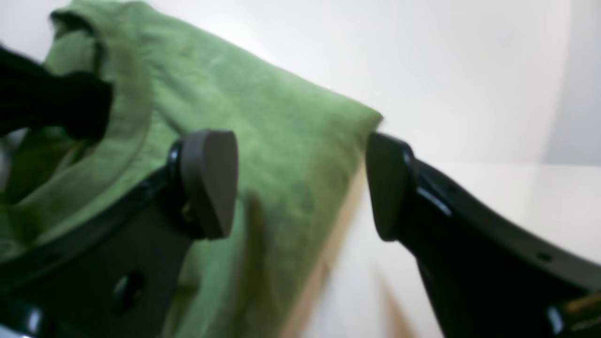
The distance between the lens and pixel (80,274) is 5.0 cm.
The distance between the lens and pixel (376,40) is 23.7 cm.
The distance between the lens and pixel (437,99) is 22.6 cm.
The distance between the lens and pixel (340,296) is 18.4 cm.
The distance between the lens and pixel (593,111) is 22.9 cm.
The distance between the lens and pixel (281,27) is 23.5 cm.
